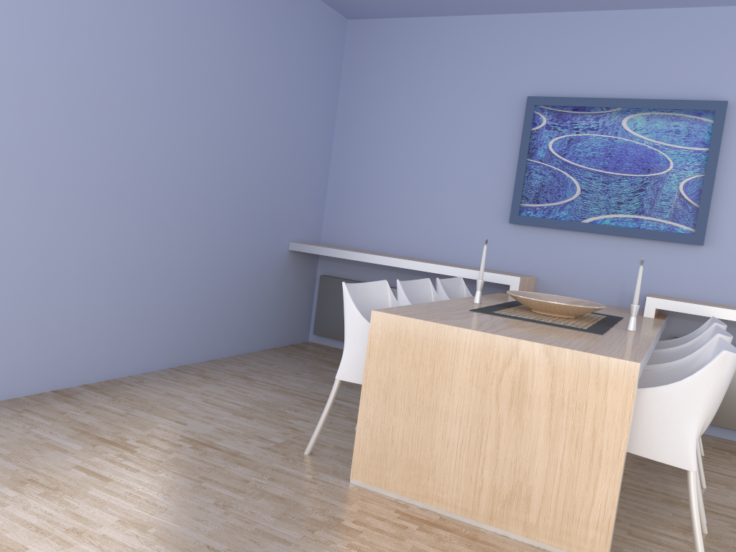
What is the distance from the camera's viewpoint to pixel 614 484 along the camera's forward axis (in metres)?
2.14

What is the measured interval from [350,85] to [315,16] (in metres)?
0.63

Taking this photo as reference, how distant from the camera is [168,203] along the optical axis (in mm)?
3795

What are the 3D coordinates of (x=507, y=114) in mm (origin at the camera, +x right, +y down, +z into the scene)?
(1014, -1176, 4645)

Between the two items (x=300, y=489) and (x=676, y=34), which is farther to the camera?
(x=676, y=34)

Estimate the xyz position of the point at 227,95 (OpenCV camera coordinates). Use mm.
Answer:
(-905, -1165, 4106)

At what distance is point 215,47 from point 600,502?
331 centimetres

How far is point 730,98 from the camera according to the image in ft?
13.1

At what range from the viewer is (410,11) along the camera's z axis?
15.9 ft

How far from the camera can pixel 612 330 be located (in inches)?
115

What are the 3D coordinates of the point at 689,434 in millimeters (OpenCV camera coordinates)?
(1100, 542, 2179)

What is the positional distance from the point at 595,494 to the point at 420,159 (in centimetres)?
327

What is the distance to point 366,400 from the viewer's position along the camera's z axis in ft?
8.41

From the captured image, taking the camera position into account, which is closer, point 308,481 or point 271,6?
point 308,481

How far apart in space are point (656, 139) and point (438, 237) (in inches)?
64.7

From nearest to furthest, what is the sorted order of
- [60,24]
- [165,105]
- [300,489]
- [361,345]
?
[300,489] < [361,345] < [60,24] < [165,105]

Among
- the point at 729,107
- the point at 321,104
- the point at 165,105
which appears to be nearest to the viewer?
the point at 165,105

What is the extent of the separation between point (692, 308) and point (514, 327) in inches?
67.2

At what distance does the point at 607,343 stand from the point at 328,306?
10.1 feet

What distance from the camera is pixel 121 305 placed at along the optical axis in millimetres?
3595

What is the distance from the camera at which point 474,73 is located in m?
4.75

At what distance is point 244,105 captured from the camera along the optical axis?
4.27 m
